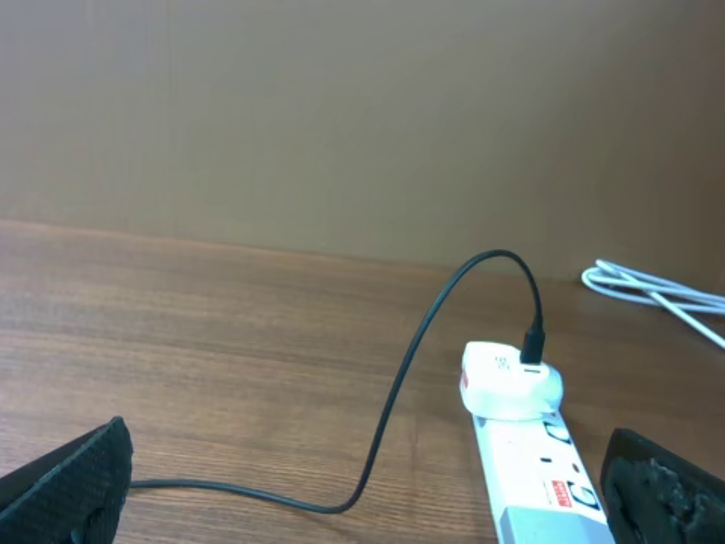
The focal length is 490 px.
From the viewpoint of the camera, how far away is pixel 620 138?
0.563 m

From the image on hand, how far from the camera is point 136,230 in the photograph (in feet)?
2.068

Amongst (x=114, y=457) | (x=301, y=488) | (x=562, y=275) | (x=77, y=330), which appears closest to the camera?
(x=114, y=457)

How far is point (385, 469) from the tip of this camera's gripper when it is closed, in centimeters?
25.1

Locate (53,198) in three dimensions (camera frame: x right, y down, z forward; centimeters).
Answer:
(-38.7, -9.2, 61.4)

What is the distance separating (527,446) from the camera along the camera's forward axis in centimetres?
32.4

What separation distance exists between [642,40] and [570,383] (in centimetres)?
37.6

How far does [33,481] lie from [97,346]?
0.388 metres

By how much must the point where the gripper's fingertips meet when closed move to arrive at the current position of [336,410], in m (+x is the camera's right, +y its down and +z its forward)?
(-0.021, 0.070, 0.278)

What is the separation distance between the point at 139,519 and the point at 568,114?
555mm

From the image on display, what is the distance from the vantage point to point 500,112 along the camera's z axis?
554 millimetres

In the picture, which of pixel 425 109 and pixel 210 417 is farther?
pixel 425 109

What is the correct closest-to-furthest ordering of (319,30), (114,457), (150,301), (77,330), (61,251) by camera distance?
(114,457) < (77,330) < (150,301) < (319,30) < (61,251)

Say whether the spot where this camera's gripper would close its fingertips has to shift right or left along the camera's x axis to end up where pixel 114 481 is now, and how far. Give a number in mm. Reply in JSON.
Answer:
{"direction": "left", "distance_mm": 46}

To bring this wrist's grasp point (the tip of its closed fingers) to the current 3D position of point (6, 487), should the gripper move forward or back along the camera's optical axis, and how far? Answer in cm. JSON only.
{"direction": "back", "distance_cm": 2.8}

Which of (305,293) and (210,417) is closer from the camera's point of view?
(210,417)

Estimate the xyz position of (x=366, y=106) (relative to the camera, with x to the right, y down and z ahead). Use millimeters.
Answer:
(5, -188, 556)

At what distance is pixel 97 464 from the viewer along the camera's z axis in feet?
0.271

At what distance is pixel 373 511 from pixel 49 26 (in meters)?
0.585

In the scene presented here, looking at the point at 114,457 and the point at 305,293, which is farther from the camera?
the point at 305,293

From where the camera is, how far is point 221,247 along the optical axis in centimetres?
62.1

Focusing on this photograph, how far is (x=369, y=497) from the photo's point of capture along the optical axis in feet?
0.994

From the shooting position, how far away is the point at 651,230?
611mm

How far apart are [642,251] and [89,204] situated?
0.706 m

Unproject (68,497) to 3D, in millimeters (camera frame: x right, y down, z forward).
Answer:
(-45, 35, 76)

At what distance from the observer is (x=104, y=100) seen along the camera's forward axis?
561mm

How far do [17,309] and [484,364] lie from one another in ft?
1.364
